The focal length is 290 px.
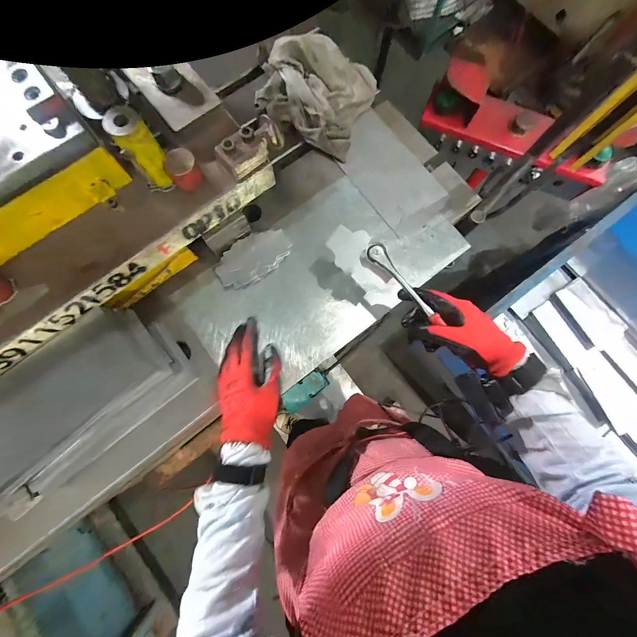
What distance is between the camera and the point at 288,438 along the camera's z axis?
1223 millimetres

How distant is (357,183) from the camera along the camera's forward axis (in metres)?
0.569

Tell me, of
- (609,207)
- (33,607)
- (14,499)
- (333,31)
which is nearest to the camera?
(14,499)

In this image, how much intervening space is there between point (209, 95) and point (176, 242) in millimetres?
219

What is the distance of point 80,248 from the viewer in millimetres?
407

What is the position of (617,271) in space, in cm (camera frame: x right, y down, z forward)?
(132.6, -21.0, 130.6)

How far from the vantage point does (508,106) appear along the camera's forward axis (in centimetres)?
86.6

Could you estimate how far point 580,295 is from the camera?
1204 millimetres

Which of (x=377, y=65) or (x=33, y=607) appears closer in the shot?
(x=33, y=607)

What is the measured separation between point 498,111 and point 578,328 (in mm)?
918

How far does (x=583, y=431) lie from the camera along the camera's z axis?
322 millimetres

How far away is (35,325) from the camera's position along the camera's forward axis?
0.390 metres

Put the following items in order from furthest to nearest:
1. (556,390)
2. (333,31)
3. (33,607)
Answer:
(333,31)
(33,607)
(556,390)

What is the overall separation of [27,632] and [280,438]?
0.845 meters

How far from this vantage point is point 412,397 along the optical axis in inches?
55.11

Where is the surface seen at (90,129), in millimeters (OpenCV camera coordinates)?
(-300, -248, 387)

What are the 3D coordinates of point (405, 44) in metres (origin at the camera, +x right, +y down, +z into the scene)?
(0.543, -1.722, 1.845)

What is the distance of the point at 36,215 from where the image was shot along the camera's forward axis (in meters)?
0.360

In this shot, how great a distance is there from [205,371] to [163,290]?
16.8 cm

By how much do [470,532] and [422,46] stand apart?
2.580 meters

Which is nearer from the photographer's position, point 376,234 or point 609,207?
point 376,234

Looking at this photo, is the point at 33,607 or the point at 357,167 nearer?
the point at 357,167

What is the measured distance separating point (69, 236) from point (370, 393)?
46.85 inches
